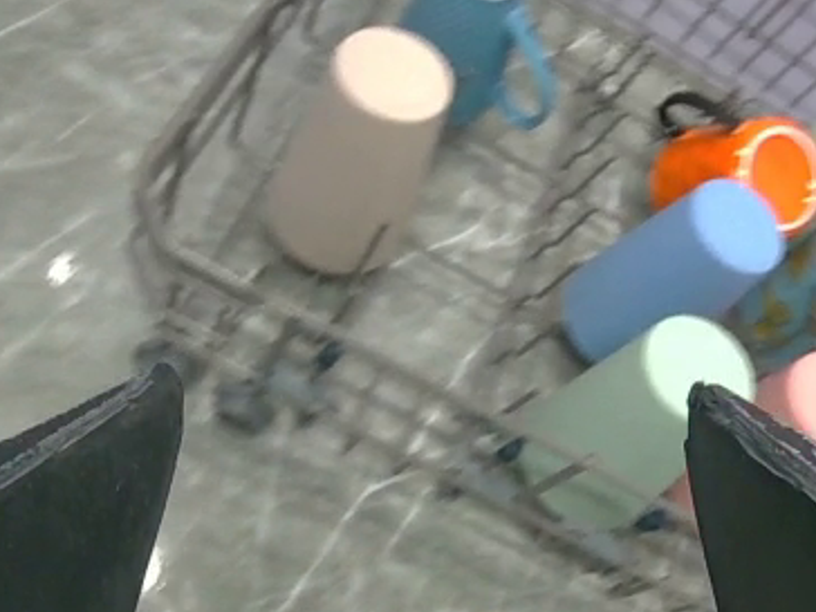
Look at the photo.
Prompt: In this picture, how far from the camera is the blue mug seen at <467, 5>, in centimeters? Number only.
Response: 53.2

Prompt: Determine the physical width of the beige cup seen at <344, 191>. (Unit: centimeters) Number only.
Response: 6.9

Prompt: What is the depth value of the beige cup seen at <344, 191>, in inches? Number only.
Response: 18.2

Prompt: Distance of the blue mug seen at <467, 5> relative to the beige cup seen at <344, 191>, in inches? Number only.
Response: 6.1

